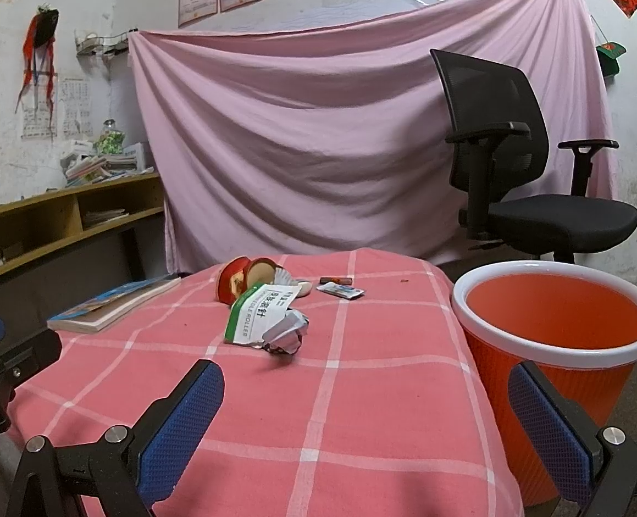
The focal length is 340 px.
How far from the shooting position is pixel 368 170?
111.9cm

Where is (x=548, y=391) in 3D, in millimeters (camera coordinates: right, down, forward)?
(64, 38, 74)

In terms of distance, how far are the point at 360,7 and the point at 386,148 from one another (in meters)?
0.586

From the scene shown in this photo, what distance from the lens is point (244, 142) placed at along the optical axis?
3.767 ft

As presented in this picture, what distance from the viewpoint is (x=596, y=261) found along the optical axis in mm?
1102

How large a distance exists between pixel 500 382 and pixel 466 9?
127.9cm

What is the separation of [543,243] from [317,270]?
0.491 metres

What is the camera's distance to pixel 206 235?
4.008 ft

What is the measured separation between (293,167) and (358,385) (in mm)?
1023

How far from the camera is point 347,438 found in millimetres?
168

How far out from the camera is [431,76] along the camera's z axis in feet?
3.356

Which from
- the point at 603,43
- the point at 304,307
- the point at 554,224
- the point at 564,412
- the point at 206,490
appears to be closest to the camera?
the point at 564,412

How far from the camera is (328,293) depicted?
39.2 cm

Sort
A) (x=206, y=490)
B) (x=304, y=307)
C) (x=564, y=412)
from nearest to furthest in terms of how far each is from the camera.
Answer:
(x=564, y=412) → (x=206, y=490) → (x=304, y=307)

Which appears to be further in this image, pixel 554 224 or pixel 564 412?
pixel 554 224

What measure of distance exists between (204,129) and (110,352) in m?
1.054

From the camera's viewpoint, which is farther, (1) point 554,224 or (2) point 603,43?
(2) point 603,43

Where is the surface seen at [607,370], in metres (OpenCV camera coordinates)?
(0.257, 0.103, 0.209)

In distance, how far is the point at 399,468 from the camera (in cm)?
14.3

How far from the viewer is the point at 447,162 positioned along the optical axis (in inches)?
42.48

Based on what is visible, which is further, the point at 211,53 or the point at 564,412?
the point at 211,53

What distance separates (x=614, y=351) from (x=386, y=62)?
3.672 feet

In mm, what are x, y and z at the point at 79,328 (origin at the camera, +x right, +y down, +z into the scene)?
(-311, 87, 349)
